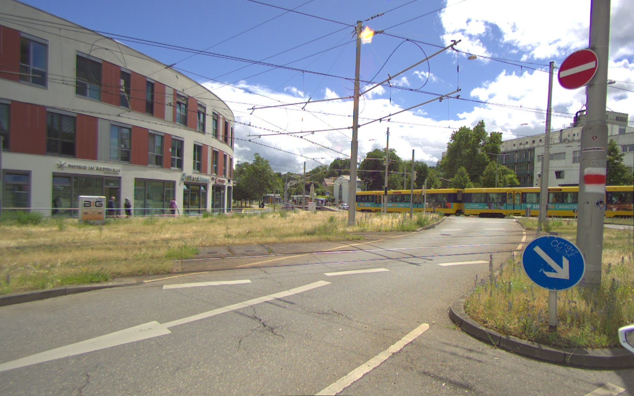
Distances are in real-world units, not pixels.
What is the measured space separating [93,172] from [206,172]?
12630mm

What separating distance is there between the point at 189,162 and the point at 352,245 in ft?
84.9

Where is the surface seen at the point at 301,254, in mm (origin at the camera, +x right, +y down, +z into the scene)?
(-453, 1366, 8495)

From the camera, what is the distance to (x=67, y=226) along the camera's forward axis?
14292 mm

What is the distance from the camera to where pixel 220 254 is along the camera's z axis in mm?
8225

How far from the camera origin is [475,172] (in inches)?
2875

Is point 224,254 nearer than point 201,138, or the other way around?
point 224,254

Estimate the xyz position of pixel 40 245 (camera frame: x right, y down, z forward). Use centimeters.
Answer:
(-793, 123, 924)

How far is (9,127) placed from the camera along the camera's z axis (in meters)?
19.0

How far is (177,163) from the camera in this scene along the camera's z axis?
30050 mm

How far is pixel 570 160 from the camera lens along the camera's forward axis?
209 ft

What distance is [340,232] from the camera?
45.7 ft

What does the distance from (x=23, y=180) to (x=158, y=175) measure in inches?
358

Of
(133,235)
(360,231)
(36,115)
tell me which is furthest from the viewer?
(36,115)

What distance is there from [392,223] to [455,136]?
70.8 meters

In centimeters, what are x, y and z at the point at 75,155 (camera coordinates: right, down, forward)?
(-1633, -286, 2179)

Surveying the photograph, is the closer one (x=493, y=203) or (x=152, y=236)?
(x=152, y=236)

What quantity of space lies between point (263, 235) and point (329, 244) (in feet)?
9.71

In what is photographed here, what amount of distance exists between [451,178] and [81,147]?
203 ft

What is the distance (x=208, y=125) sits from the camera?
1371 inches

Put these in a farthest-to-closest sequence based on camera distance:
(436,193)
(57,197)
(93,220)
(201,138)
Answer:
(436,193) → (201,138) → (57,197) → (93,220)

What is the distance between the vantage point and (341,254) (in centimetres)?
887

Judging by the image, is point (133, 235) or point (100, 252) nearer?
point (100, 252)
